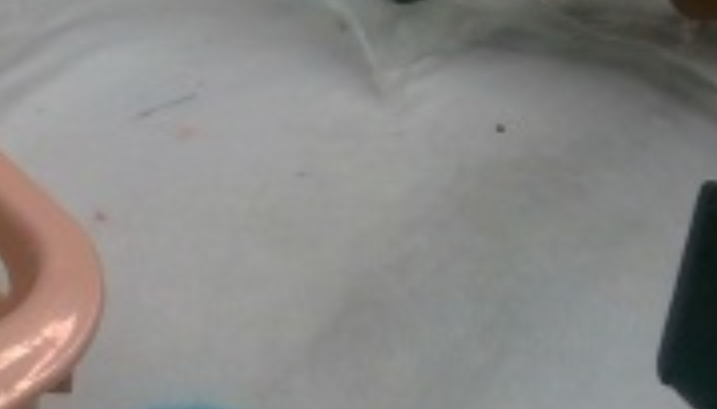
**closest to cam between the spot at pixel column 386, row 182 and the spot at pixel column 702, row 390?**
spot at pixel column 702, row 390

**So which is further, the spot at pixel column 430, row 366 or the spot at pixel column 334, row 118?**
spot at pixel column 334, row 118

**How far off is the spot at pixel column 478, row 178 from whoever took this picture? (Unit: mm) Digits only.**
275

